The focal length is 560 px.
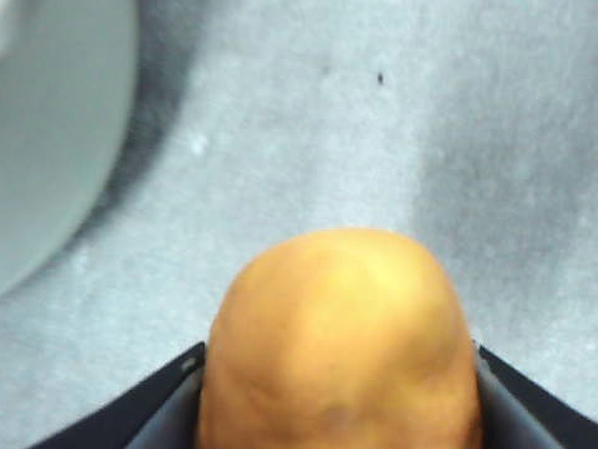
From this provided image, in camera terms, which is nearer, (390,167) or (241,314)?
(241,314)

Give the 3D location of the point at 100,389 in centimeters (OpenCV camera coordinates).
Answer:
(-9.6, 8.1, 28.1)

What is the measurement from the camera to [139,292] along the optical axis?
27.5cm

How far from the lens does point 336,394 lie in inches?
3.38

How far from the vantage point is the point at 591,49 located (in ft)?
0.714

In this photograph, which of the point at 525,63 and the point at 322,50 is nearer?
the point at 525,63

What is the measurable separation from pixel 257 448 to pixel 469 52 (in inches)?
7.60

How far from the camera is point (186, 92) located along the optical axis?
268mm

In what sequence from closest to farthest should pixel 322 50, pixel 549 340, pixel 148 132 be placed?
pixel 549 340, pixel 322 50, pixel 148 132

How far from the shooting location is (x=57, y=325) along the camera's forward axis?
0.288 metres

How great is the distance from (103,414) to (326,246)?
0.153 feet

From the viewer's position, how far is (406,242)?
108 mm

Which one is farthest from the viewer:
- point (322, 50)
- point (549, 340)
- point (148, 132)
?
point (148, 132)

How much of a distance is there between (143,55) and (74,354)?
0.148 metres

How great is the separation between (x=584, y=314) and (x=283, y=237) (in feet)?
0.425

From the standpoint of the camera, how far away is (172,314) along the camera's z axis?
0.270 meters

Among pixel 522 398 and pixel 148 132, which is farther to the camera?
pixel 148 132

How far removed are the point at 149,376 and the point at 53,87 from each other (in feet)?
0.432

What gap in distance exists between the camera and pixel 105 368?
28.0 cm

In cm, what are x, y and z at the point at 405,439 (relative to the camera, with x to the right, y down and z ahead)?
(1.7, 3.4, 8.8)

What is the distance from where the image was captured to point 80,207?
0.245 m

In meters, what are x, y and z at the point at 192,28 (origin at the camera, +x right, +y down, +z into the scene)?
(-0.048, -0.090, 0.267)

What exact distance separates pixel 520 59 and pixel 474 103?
0.080ft
